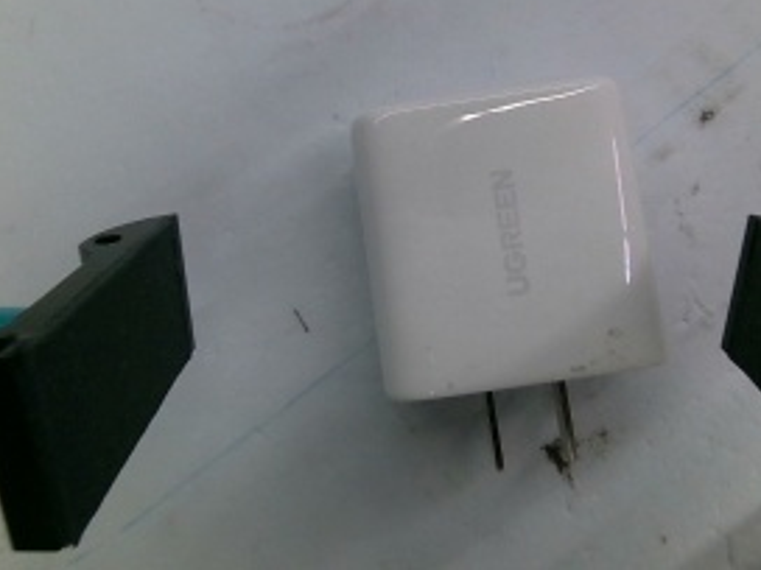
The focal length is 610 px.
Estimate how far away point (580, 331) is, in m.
0.10
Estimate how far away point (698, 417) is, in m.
0.12
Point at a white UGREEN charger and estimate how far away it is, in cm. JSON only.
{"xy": [516, 297], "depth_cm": 9.9}
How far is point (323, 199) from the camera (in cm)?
12.7
